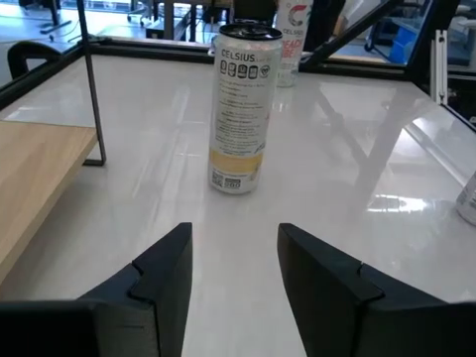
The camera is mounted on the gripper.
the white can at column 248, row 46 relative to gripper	0.9 inches to the right, 2.7 inches up and 6.9 inches forward
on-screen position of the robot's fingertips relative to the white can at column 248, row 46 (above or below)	below
